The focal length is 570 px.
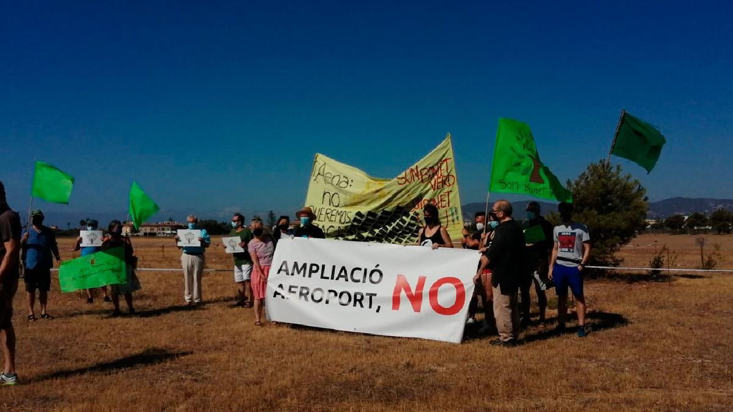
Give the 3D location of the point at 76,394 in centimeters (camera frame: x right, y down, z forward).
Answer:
(-309, 201, 608)

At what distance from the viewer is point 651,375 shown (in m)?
6.65

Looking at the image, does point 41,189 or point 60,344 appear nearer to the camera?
point 60,344

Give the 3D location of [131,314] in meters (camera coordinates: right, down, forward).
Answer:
(-4.71, 2.18, 11.45)

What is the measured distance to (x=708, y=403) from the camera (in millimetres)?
5578

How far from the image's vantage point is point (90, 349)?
27.4 feet

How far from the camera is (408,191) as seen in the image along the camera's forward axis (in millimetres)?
10938

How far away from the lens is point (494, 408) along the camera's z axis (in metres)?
5.52

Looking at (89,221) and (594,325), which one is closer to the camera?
(594,325)

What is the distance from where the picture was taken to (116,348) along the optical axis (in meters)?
8.39

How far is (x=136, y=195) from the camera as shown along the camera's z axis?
13.0 meters

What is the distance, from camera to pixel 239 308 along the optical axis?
39.8 feet

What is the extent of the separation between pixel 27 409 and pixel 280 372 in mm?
2622

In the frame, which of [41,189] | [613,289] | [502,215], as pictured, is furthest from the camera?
[613,289]

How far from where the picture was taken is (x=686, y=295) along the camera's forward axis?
13.5 metres

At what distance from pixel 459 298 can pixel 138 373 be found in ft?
15.1

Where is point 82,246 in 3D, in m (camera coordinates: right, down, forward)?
(-6.15, 0.87, 12.38)

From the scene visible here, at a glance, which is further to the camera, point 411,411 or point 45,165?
point 45,165

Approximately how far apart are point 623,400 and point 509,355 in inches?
83.2

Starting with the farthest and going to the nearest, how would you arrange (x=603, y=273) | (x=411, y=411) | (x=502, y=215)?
(x=603, y=273), (x=502, y=215), (x=411, y=411)

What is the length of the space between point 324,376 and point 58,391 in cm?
291

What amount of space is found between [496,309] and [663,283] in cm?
1114

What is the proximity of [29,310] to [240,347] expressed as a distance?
5.50 metres
